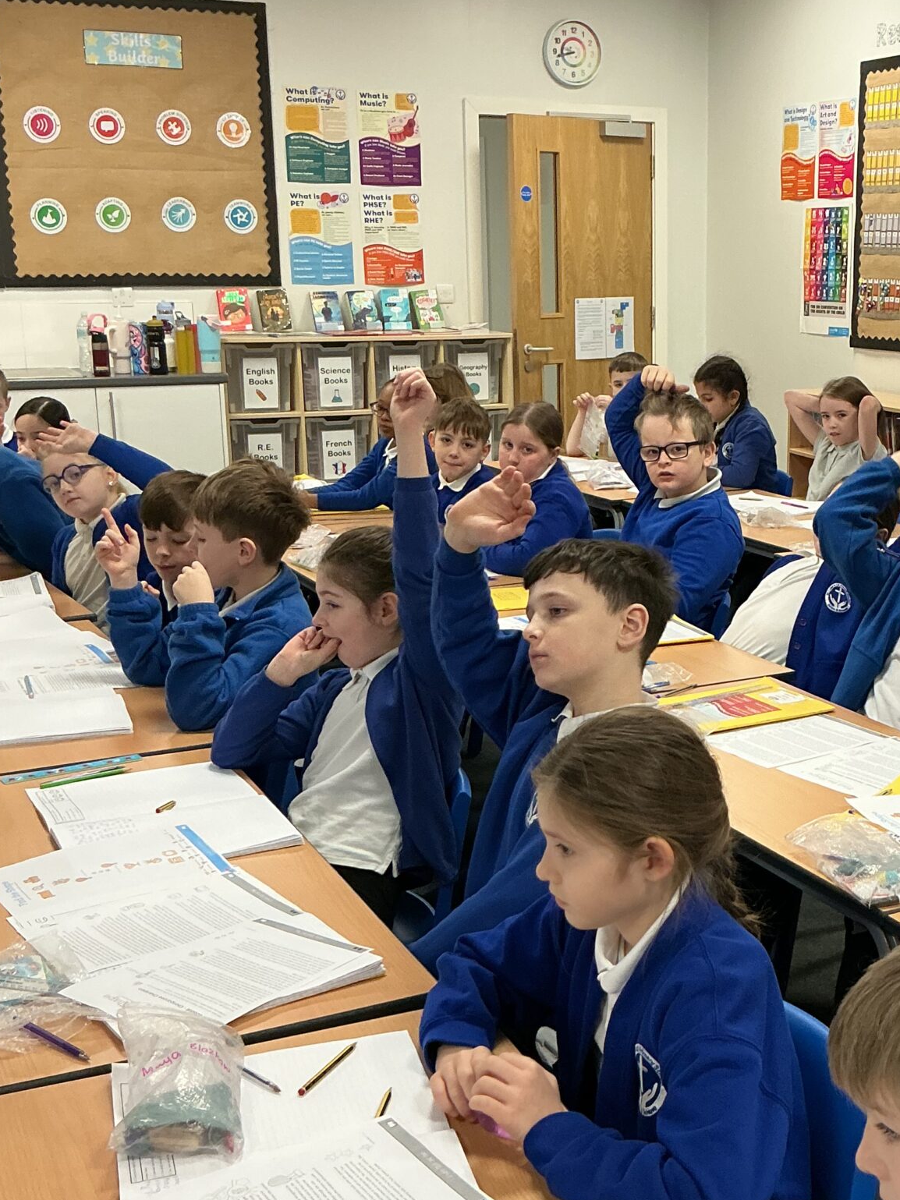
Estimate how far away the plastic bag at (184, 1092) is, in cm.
163.5
